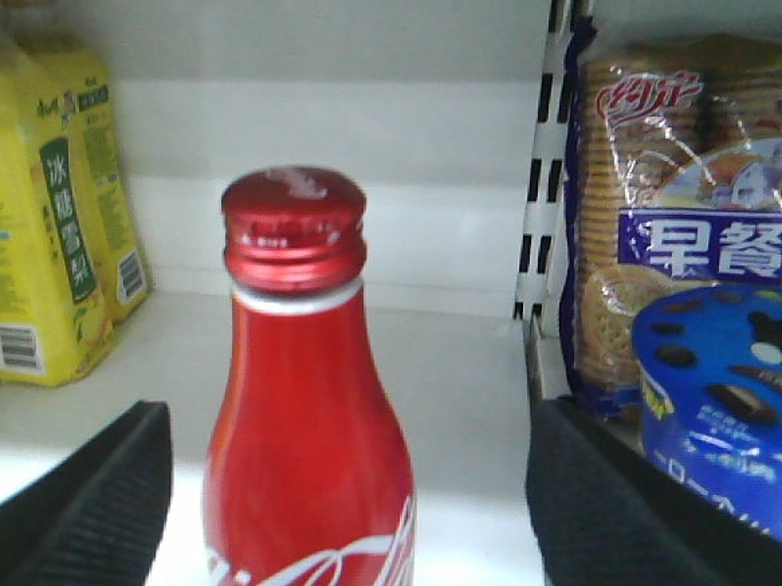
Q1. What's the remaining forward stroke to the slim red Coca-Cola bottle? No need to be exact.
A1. 1cm.

